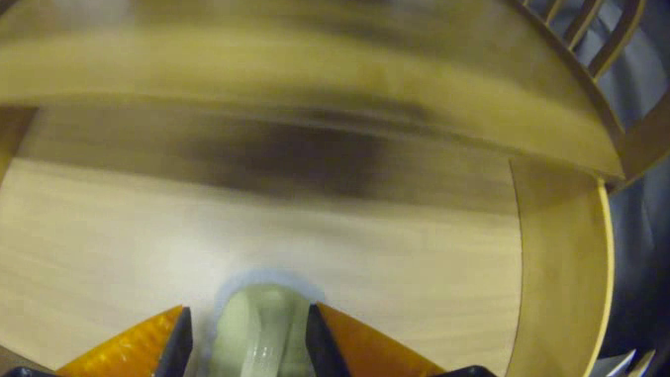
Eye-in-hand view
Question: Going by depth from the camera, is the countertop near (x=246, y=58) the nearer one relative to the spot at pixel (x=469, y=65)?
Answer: yes

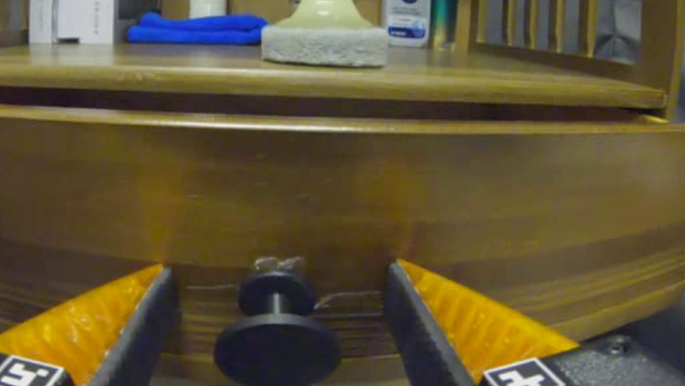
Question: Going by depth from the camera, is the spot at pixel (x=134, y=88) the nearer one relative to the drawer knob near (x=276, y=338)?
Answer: no

